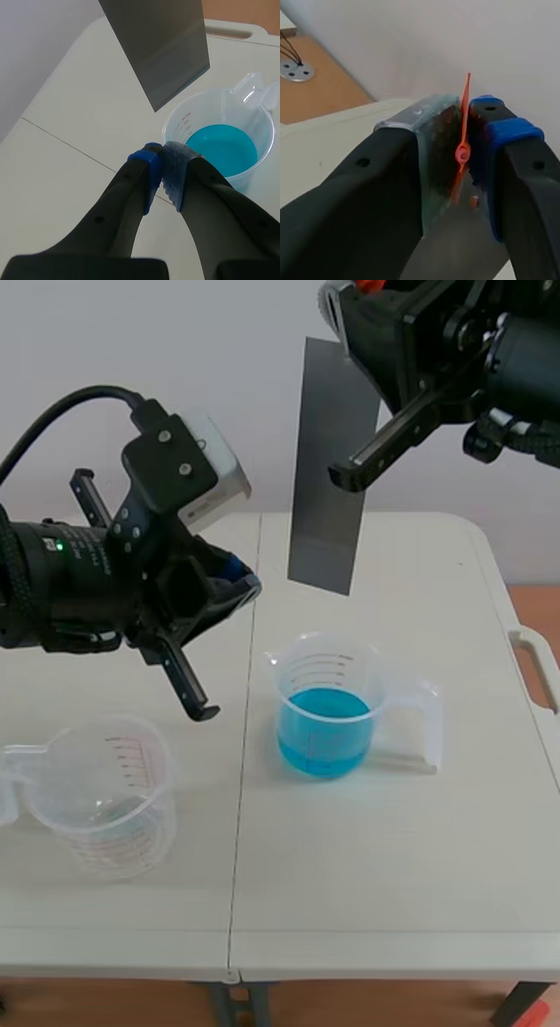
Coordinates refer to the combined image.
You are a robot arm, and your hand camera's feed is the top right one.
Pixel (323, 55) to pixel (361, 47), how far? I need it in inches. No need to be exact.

5

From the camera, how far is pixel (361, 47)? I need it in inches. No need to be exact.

39

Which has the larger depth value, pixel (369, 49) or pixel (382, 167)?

pixel (369, 49)

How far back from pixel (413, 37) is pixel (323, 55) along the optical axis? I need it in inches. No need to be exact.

8

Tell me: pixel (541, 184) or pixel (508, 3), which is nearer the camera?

pixel (541, 184)

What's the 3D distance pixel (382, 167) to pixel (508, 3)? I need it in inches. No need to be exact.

25

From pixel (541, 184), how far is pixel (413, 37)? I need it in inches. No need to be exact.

32

